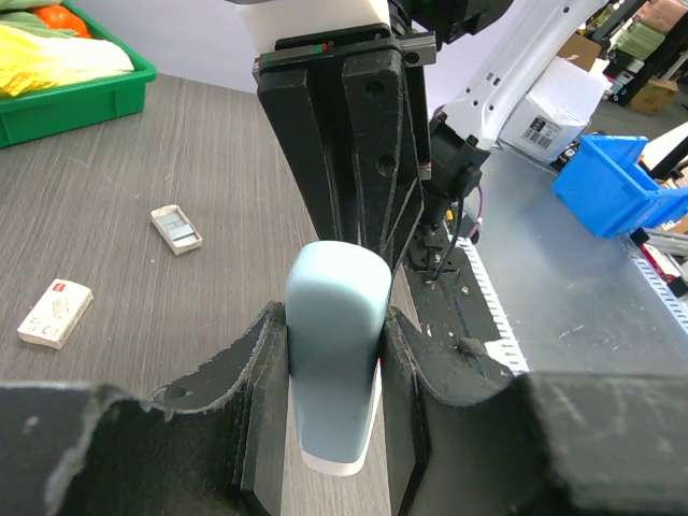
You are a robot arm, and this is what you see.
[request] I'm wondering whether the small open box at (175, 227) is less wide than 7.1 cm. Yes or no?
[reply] yes
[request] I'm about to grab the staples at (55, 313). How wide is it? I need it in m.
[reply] 0.035 m
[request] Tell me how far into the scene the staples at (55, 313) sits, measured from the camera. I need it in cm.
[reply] 34.3 cm
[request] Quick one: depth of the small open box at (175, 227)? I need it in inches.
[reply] 17.8 in
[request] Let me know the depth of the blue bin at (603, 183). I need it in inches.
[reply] 27.8 in
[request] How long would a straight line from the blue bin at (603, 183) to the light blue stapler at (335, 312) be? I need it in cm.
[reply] 75.0 cm
